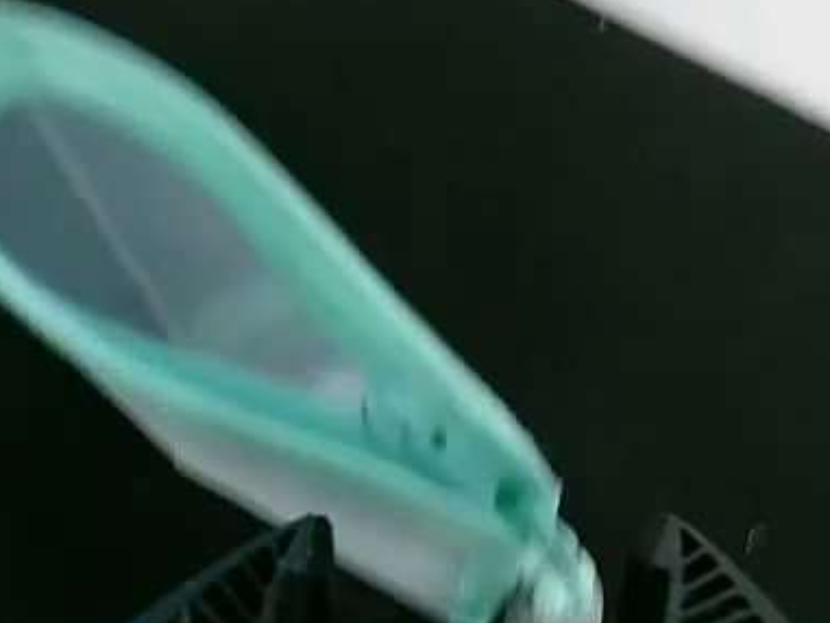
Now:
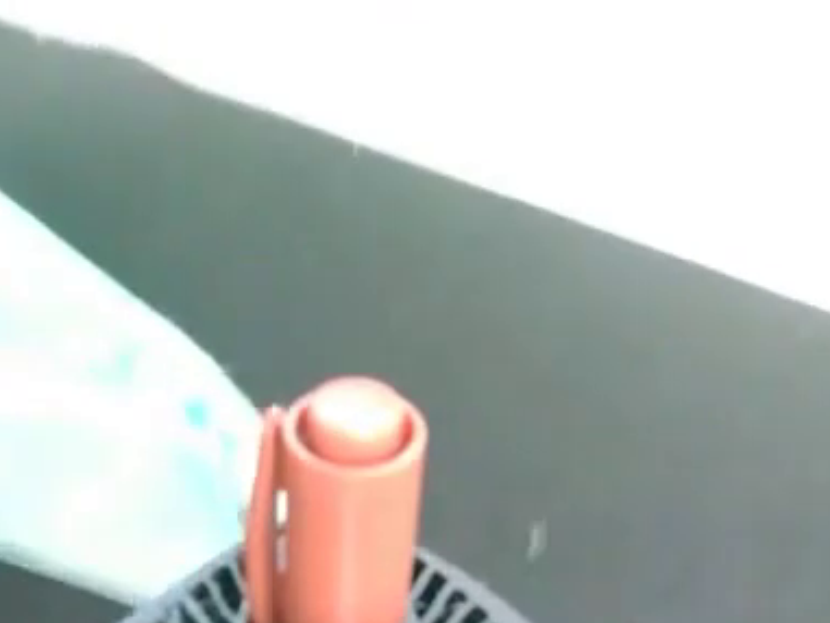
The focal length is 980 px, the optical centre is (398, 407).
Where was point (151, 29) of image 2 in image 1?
out of view
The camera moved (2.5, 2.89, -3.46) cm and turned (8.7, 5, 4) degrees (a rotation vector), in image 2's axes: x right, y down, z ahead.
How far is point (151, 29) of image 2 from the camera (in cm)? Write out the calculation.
In image 1: out of view, so can't triangulate
Estimated depth ~ 52.5 cm
